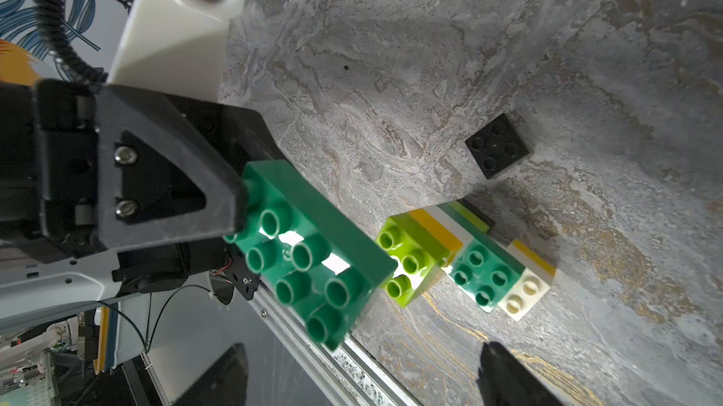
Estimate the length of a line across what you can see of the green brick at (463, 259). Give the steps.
True size ≈ 3.2 cm
Opposite edges: (450, 275), (485, 234)
Size in pixels = √((485 - 450)² + (275 - 234)²) = 54 px
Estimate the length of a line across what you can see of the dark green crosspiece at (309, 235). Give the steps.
True size ≈ 3.5 cm
Opposite edges: (267, 282), (335, 208)
Size in pixels = √((335 - 267)² + (282 - 208)²) = 100 px
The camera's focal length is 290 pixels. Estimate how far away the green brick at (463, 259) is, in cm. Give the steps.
Depth = focal length × true size / size in pixels = 290 × 3.2 / 54 = 17.2 cm
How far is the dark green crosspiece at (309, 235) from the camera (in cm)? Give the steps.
Depth = focal length × true size / size in pixels = 290 × 3.5 / 100 = 10.2 cm
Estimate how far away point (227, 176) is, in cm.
9.9
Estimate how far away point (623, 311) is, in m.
0.18
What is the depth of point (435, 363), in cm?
26.1
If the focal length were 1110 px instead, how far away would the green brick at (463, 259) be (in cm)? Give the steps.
Depth = focal length × true size / size in pixels = 1110 × 3.2 / 54 = 65.8 cm
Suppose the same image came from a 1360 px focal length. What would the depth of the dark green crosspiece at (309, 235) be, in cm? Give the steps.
Depth = focal length × true size / size in pixels = 1360 × 3.5 / 100 = 47.6 cm
